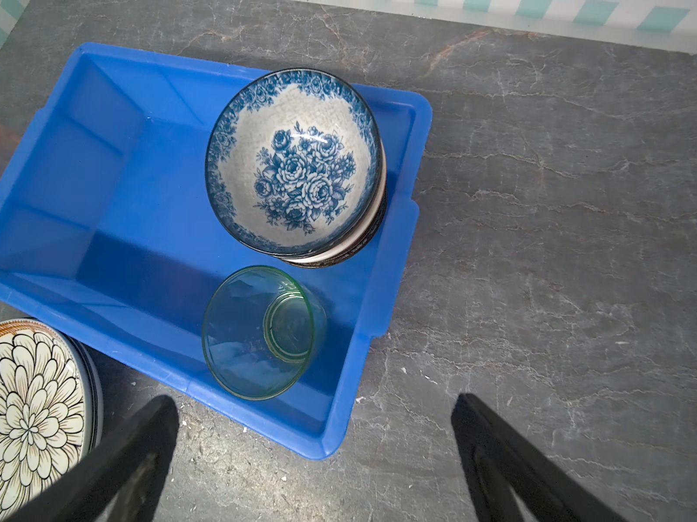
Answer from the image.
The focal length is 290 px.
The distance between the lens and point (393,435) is 10.5 inches.
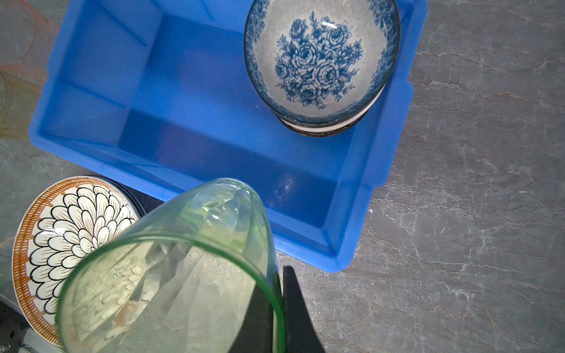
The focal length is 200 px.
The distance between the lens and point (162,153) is 11.7 inches.
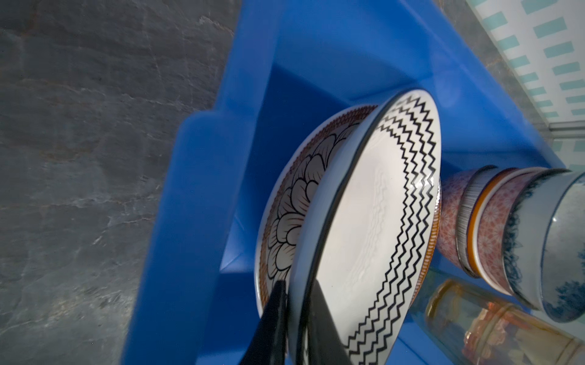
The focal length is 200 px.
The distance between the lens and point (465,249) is 7.5 inches.
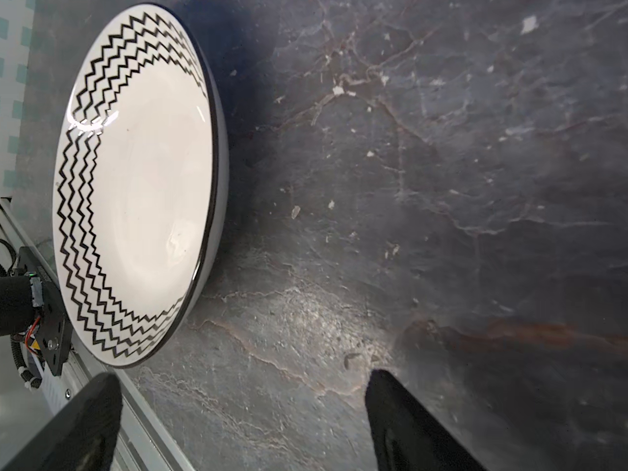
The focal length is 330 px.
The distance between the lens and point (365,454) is 5.7 inches.
